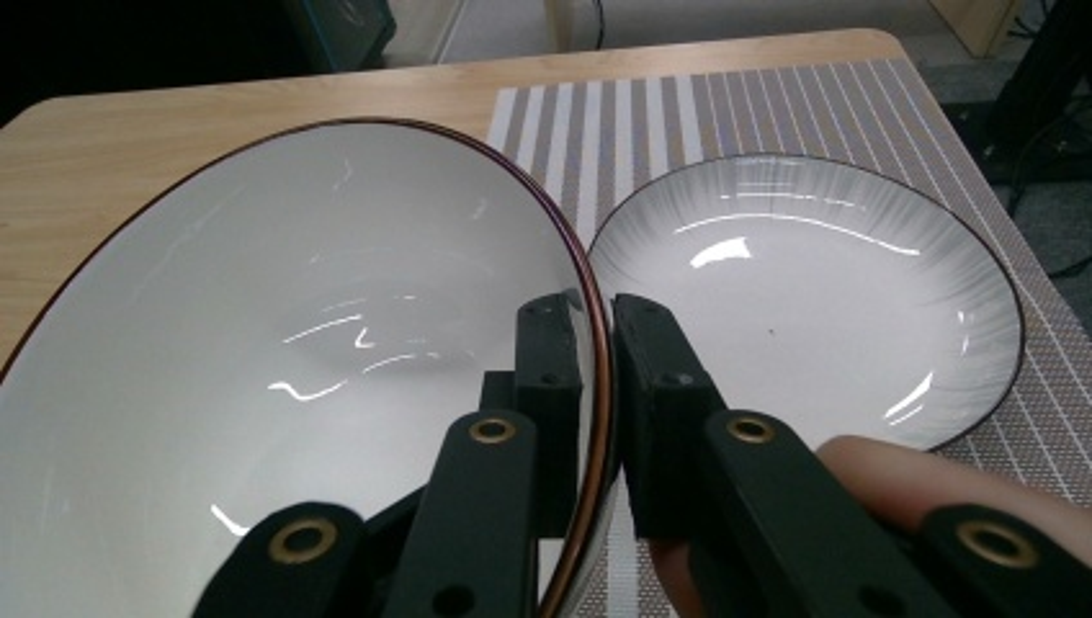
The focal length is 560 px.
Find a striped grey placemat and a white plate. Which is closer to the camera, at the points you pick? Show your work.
Striped grey placemat: pixel (596, 135), depth ≈ 39.5 cm
White plate: pixel (840, 297), depth ≈ 27.0 cm
Depths: 27.0 < 39.5
Closer: white plate
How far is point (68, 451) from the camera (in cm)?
13.4
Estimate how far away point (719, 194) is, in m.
0.310
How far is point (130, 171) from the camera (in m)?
0.458
